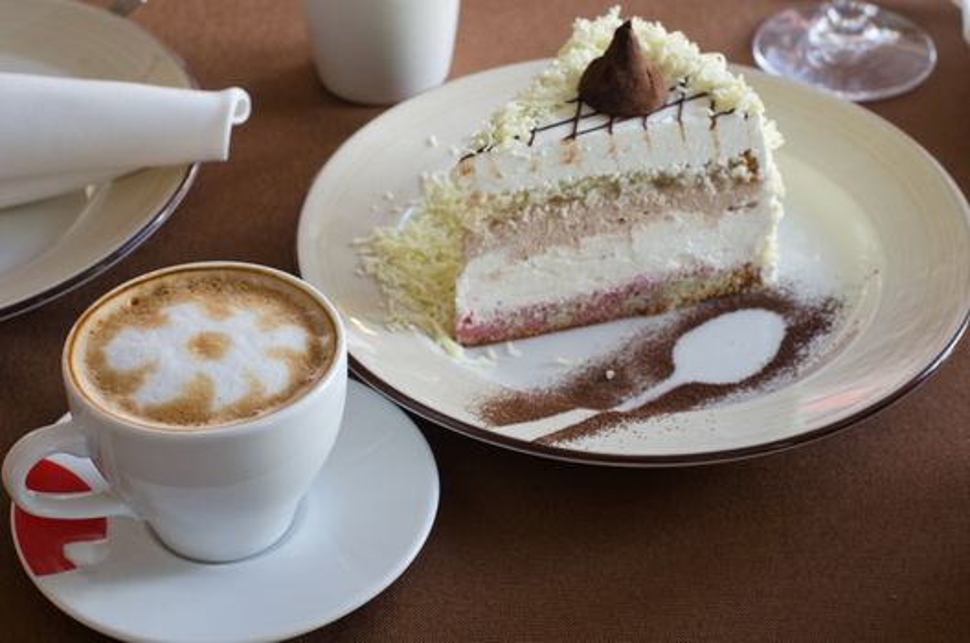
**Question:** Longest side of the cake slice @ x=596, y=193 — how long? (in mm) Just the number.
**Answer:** 141

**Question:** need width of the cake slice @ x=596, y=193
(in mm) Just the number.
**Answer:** 89

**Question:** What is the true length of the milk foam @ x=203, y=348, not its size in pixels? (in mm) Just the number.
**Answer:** 69

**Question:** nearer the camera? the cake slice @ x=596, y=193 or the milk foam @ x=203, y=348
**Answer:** milk foam

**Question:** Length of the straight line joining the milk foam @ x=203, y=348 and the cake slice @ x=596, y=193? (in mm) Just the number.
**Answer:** 184

